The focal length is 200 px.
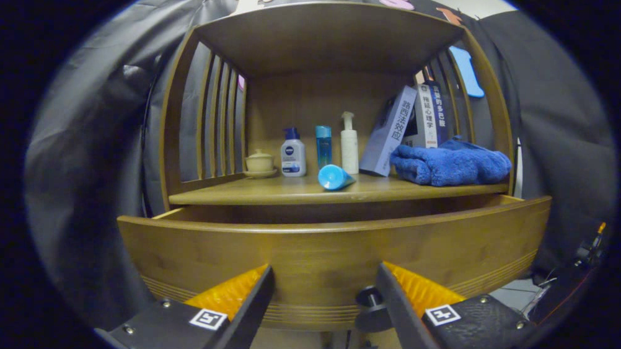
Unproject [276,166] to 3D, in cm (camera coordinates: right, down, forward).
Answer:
(-9.8, -2.8, 58.6)

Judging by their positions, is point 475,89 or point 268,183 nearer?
point 268,183

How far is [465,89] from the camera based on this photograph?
0.30 m

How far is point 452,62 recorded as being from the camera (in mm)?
307

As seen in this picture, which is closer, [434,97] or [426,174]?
[426,174]

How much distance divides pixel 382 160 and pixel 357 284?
30.9 cm

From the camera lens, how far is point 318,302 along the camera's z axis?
0.512ft

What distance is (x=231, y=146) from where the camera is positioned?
19.26 inches

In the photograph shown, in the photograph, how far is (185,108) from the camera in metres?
0.57

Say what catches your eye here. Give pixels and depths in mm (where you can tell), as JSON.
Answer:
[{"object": "pale pump bottle", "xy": [349, 144], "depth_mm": 508}, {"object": "round dark knob", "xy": [370, 309]}, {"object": "squat bottle", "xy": [294, 154], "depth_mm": 493}, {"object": "drawer", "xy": [321, 251], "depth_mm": 155}, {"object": "blue tube", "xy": [334, 176], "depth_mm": 241}, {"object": "worktop", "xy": [297, 194], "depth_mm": 235}]

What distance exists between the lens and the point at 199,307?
0.07 meters

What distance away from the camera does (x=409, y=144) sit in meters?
0.46

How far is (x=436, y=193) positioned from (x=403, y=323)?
20.2cm

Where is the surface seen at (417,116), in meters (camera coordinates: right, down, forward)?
(0.244, -0.162, 0.410)

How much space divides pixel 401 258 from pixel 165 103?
0.38 m

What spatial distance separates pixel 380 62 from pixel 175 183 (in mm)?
592

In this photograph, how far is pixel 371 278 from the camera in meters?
0.15

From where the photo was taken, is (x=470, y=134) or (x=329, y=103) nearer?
(x=470, y=134)
